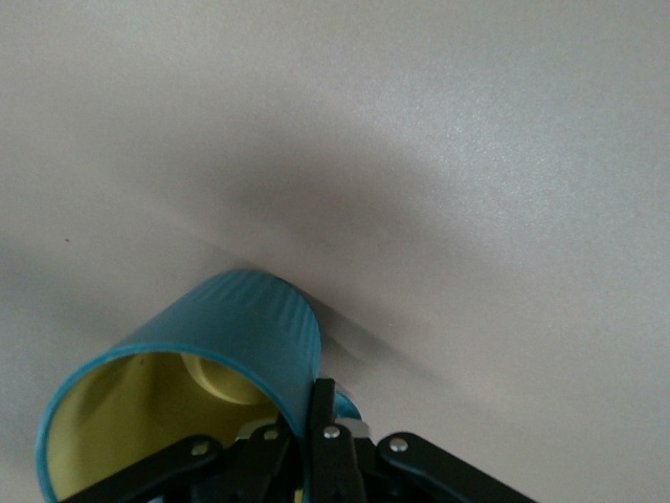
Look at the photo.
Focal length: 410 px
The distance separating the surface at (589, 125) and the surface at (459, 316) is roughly 4.0 inches.
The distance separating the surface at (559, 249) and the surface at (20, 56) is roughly 10.4 inches.
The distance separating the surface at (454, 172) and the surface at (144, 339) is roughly 5.5 inches.
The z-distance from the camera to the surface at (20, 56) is 7.4 inches.
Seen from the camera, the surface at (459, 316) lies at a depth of 7.7 inches.
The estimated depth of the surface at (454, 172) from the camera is 7.1 inches.
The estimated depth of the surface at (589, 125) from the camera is 6.7 inches.
